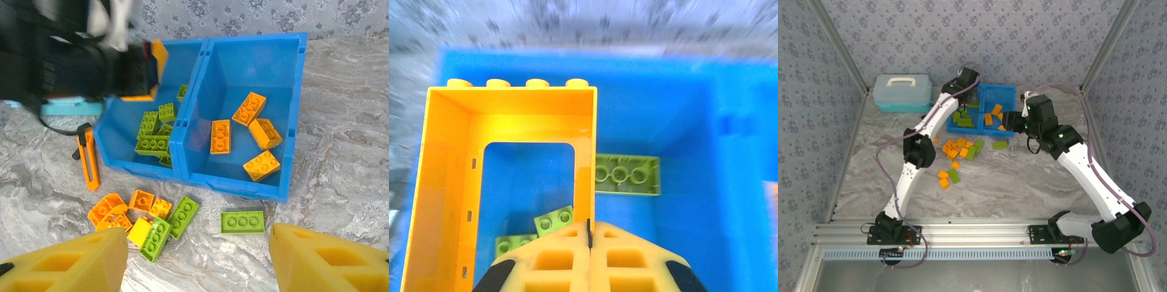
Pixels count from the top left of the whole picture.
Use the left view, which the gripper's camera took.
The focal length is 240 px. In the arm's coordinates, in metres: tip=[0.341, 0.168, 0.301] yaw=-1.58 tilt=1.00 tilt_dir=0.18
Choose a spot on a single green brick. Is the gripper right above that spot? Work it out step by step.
Single green brick: pixel (244, 222)
Going straight down, the gripper lands at: (258, 270)
Gap right in the picture ≈ -0.011 m
Gap up in the picture ≈ 0.064 m
Picture right, in the arm's axes = (cos(yaw), sin(yaw)) = (cos(-1.58), sin(-1.58)) = (-0.009, -1.000)
Picture up, in the arm's axes = (-sin(yaw), cos(yaw)) = (1.000, -0.009)
Move = gap right · picture right + gap up · picture up = -0.011 · (-0.009, -1.000) + 0.064 · (1.000, -0.009) = (0.064, 0.010) m
New position = tip + move = (0.341, 0.168) + (0.064, 0.010) = (0.405, 0.178) m
Distance to move = √(0.064² + 0.010²) = 0.065 m
Lined up (within 0.02 m)? 0.065 ≥ 0.02, so no
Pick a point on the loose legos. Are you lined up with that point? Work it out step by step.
Loose legos: pixel (155, 219)
Going straight down, the gripper lands at: (258, 270)
Gap right in the picture ≈ -0.149 m
Gap up in the picture ≈ 0.077 m
Picture right, in the arm's axes = (cos(yaw), sin(yaw)) = (cos(-1.58), sin(-1.58)) = (-0.009, -1.000)
Picture up, in the arm's axes = (-sin(yaw), cos(yaw)) = (1.000, -0.009)
Move = gap right · picture right + gap up · picture up = -0.149 · (-0.009, -1.000) + 0.077 · (1.000, -0.009) = (0.078, 0.148) m
New position = tip + move = (0.341, 0.168) + (0.078, 0.148) = (0.419, 0.316) m
Distance to move = √(0.078² + 0.148²) = 0.167 m
Lined up (within 0.02 m)? 0.167 ≥ 0.02, so no
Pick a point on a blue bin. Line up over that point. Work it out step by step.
Blue bin: pixel (244, 41)
Going straight down, the gripper lands at: (258, 270)
Gap right in the picture ≈ 0.035 m (measured in the arm's xy plane; from this camera angle, the point appears left of the landing spot)
Gap up in the picture ≈ 0.317 m
Picture right, in the arm's axes = (cos(yaw), sin(yaw)) = (cos(-1.58), sin(-1.58)) = (-0.009, -1.000)
Picture up, in the arm's axes = (-sin(yaw), cos(yaw)) = (1.000, -0.009)
Move = gap right · picture right + gap up · picture up = 0.035 · (-0.009, -1.000) + 0.317 · (1.000, -0.009) = (0.317, -0.038) m
New position = tip + move = (0.341, 0.168) + (0.317, -0.038) = (0.658, 0.130) m
Distance to move = √(0.317² + (-0.038)²) = 0.319 m
Lined up before the move (within 0.02 m)? 0.319 ≥ 0.02, so no
